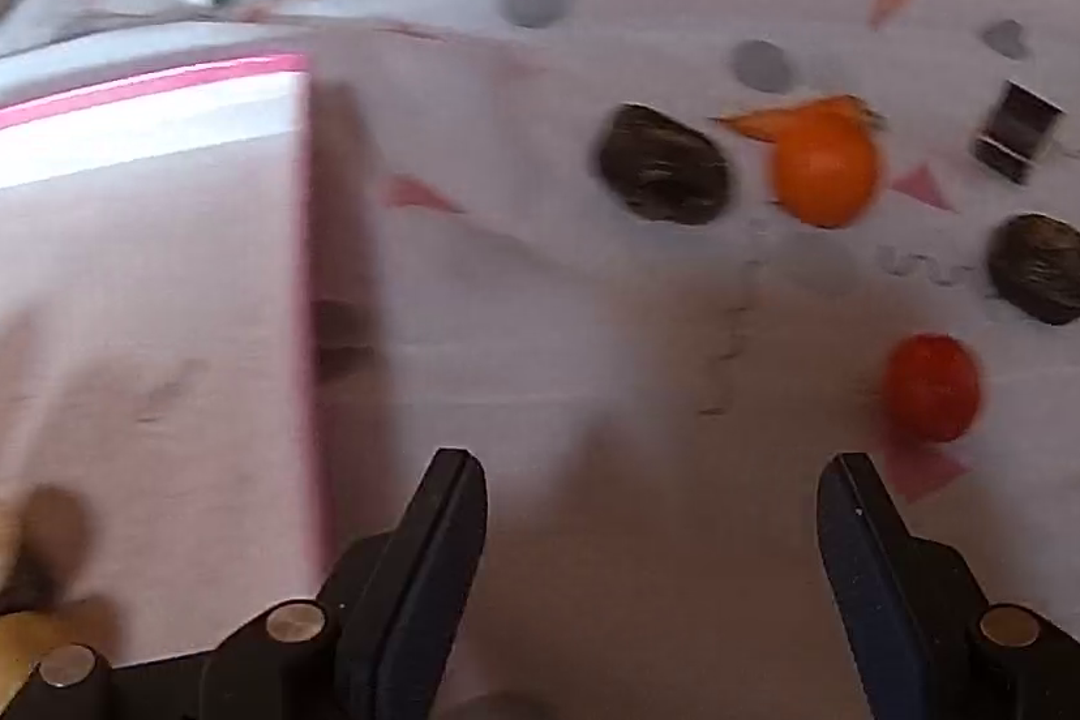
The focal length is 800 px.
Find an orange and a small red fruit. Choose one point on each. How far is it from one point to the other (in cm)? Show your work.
Orange: pixel (825, 162), depth ≈ 25.1 cm
Small red fruit: pixel (933, 380), depth ≈ 20.1 cm
Difference across the image ≈ 6.5 cm
Depth difference = 25.1 − 20.1 = 5.0 cm
Total distance = √(difference across the image² + depth difference²) = √(6.5² + 5.0²) = 8.2 cm
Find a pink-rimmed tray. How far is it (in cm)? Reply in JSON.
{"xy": [101, 345], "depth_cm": 18.8}
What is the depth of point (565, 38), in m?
0.322
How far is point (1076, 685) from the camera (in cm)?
6.3
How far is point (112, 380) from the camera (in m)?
0.181
